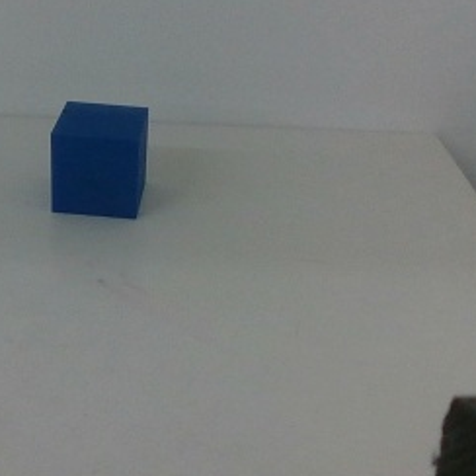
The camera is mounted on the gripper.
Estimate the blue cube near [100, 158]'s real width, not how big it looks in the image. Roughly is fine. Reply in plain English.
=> Probably around 2 inches.
